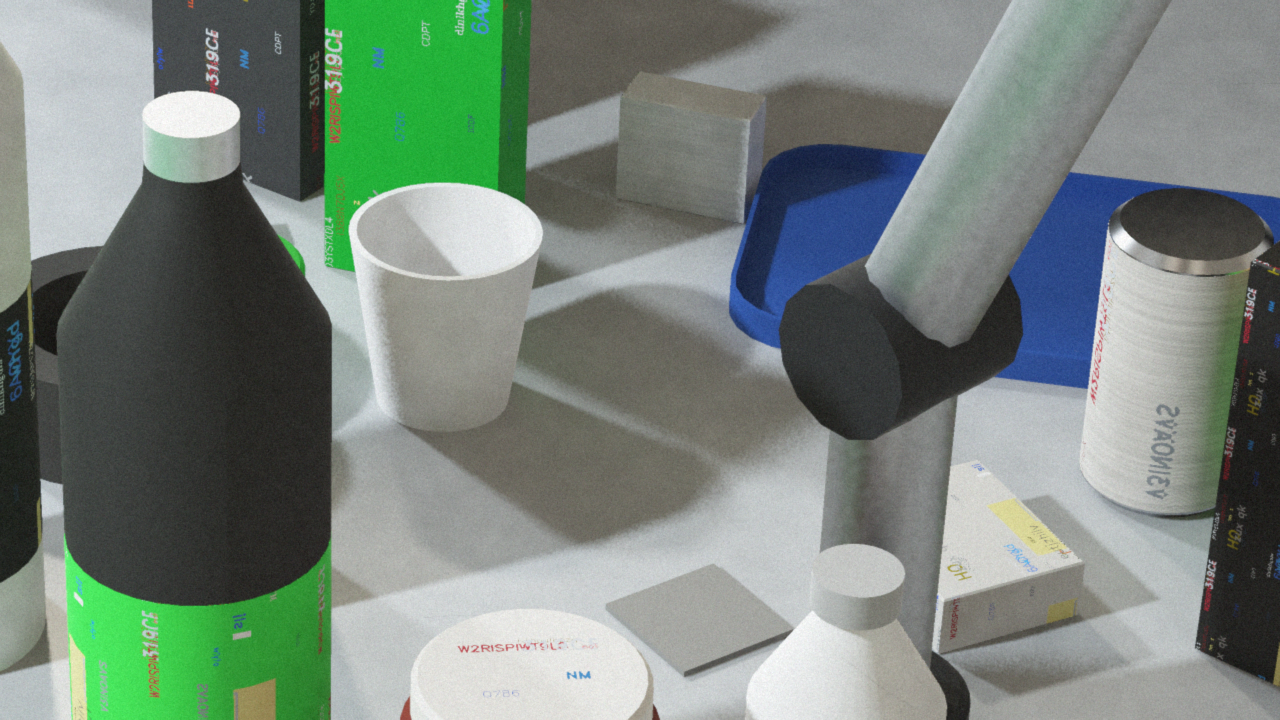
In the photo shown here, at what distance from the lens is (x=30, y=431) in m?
1.475

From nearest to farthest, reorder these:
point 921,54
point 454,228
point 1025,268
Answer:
point 454,228, point 1025,268, point 921,54

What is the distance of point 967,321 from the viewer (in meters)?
1.351

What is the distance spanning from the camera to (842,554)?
1.293 m

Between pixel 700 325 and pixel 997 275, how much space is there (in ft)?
1.369

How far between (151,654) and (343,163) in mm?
480

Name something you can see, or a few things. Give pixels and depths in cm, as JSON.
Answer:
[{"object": "can", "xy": [1167, 348], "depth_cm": 158.3}, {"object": "box", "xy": [690, 146], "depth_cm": 180.5}]

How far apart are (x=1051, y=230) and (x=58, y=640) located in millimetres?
532

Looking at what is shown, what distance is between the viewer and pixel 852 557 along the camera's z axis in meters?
1.292

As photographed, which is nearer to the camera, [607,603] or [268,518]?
[268,518]

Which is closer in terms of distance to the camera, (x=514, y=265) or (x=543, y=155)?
(x=514, y=265)

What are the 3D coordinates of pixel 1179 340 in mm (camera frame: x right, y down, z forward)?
(214, -8, 1580)

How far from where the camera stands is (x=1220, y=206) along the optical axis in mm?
1603

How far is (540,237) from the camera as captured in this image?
1640 millimetres

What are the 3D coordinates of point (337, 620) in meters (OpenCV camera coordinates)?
(-0.117, 0.101, 1.544)

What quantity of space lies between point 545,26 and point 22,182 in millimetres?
589

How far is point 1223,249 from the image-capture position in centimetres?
157.3

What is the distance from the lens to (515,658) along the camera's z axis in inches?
50.20
